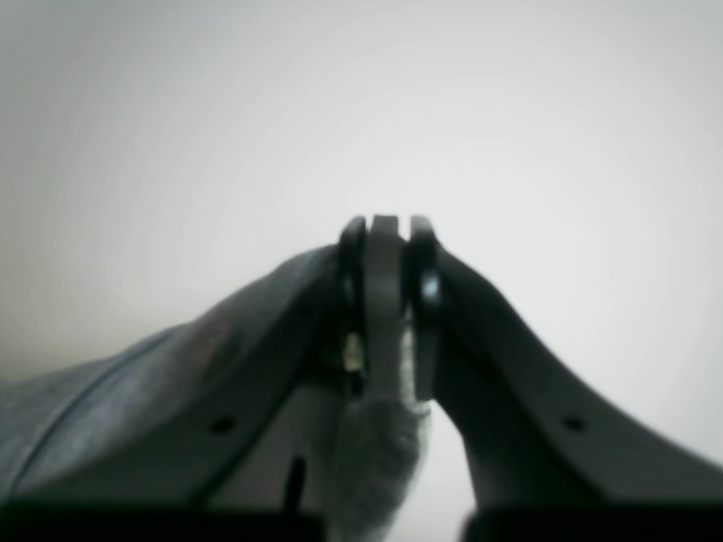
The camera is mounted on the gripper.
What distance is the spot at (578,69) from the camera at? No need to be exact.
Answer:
469 mm.
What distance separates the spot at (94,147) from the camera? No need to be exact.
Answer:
607 mm.
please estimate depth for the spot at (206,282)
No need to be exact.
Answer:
631 mm.
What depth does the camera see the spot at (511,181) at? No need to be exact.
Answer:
513 mm.
